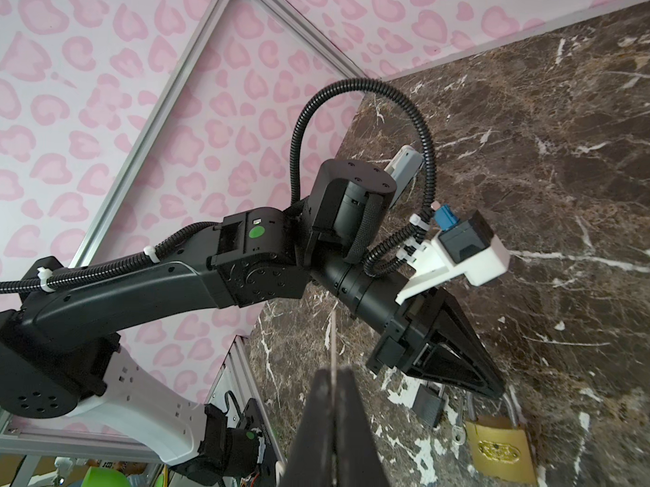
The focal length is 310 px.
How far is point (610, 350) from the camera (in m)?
0.252
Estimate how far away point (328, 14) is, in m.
0.709
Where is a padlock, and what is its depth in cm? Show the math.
Position in the image: (497, 441)
Opposite edges: (471, 458), (529, 445)
Span in pixels = sqrt((529 - 471)^2 + (458 - 445)^2) = 59 px
Physical span ≈ 5.2 cm
Depth = focal length * physical span / span in pixels = 310 * 5.2 / 59 = 27.3 cm
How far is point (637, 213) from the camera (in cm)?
27.5
